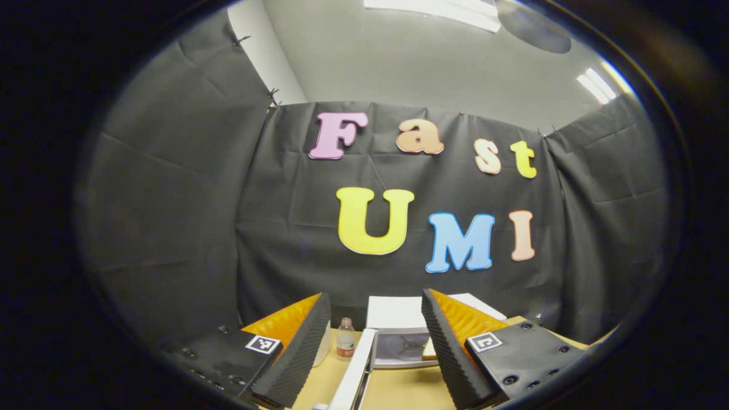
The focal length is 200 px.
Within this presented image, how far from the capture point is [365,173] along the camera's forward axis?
0.94 meters

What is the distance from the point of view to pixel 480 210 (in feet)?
2.83

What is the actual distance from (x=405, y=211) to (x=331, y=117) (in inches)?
29.23

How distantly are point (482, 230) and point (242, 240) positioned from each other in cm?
118.2

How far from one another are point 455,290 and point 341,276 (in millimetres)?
544

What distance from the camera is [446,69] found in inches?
59.02

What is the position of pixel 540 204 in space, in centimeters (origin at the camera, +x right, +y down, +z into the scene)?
(108.1, -0.6, 83.2)

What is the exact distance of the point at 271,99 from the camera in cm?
98.2

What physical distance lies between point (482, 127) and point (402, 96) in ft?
4.92

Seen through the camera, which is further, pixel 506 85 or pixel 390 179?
pixel 506 85

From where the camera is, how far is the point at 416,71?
163.8cm

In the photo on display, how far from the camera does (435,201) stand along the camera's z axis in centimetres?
89.6

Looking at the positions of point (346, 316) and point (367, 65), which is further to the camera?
point (367, 65)

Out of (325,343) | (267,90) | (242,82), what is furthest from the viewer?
(267,90)

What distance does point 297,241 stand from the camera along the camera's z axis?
0.83m

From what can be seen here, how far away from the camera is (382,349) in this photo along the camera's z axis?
1.780ft

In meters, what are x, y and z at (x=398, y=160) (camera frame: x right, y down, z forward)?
(0.169, -0.255, 0.955)

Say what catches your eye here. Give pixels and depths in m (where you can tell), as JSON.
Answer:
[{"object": "microwave", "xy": [404, 330], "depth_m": 0.426}, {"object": "wooden table", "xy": [404, 397]}]
